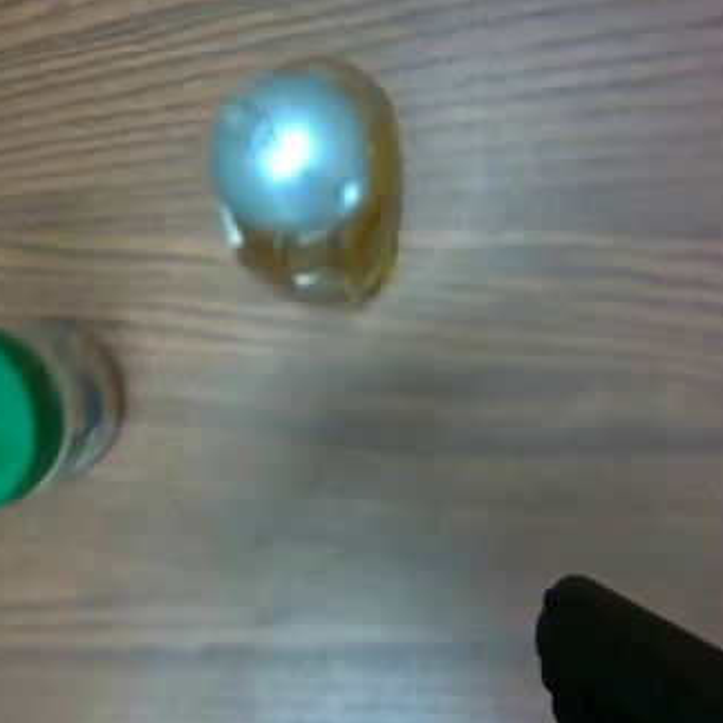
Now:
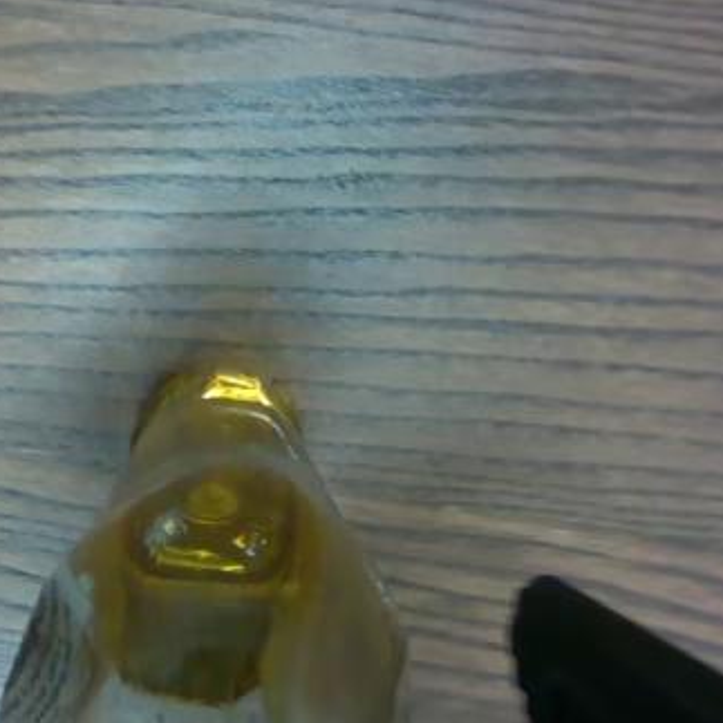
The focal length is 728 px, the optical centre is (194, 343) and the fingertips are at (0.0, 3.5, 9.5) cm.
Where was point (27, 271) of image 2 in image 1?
[208, 113]
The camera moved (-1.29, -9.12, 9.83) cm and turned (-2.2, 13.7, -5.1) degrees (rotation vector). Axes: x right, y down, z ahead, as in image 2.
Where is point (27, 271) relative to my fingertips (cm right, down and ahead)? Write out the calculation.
In image 1: (208, 113)
Lens distortion: small
With the camera's turn undone = (208, 113) rotated by (2.2, -13.7, 5.1) degrees = (53, 71)
Shift in y = 71 - 271 = -200 px
Pixels from centre = 71 - 343 = -272 px
Depth = (focal length × move down - pixels from centre × move ahead) / shift = (728 × (-9.12) - (-272) × 9.83) / (-200) = (-6639.36 - (-2673.76)) / (-200) = -3965.6 / (-200) = 19.8 cm
Right of the camera = (x - centre x) × depth / focal length = (27 - 194) × 19.8 / 728 = -4.5 cm
Down from the camera = (y - centre y) × depth / focal length = (271 - 343) × 19.8 / 728 = -2.0 cm
Offset = (right, down, depth) - fingertips = (-4.5, -2.0, 19.8) - (0.0, 3.5, 9.5) = (-4.5, -5.5, 10.3) cm
Would closing now pinch that exact spot? no
